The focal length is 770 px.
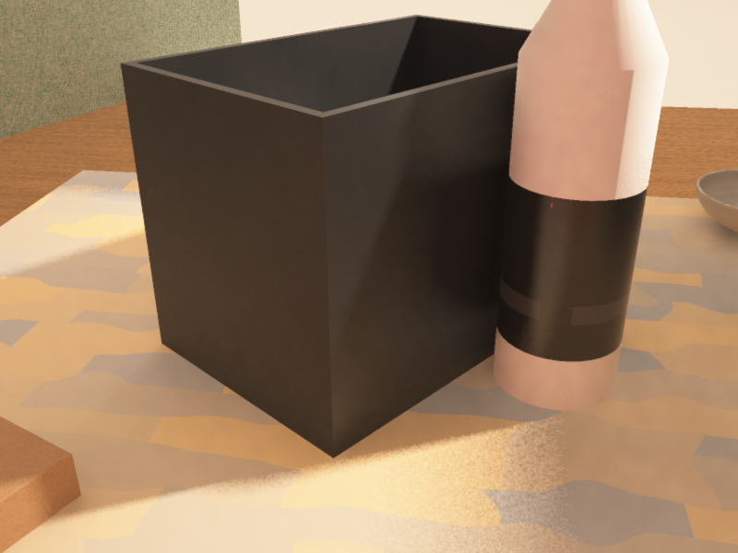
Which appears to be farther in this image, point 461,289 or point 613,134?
point 461,289

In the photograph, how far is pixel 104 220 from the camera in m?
0.844

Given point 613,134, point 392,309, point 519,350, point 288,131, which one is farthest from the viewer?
point 519,350

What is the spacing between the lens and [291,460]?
490mm

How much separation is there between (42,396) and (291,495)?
8.37 inches

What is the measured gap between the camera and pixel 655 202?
0.886 meters

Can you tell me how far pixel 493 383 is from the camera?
564mm

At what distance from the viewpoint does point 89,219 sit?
847 mm

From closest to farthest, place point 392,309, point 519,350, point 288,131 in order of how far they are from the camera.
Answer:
point 288,131 → point 392,309 → point 519,350

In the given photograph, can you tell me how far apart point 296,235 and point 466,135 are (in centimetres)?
12.9

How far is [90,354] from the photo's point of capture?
23.70 inches

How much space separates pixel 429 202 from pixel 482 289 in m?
0.105

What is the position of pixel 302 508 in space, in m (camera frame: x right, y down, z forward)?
(-0.039, 0.136, 0.452)

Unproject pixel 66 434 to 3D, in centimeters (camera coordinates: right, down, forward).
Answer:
(-20.1, 10.5, 51.4)

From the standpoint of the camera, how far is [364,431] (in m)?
0.507

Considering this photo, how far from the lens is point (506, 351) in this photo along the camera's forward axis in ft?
1.780

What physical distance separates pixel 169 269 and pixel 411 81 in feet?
0.987

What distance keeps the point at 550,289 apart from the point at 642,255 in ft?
0.994

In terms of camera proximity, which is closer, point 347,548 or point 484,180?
point 347,548

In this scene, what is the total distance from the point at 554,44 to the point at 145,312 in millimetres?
404

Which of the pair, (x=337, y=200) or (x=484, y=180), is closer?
(x=337, y=200)

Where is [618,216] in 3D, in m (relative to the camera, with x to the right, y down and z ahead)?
(0.153, -0.037, 0.473)

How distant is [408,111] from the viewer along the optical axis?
43.8 cm
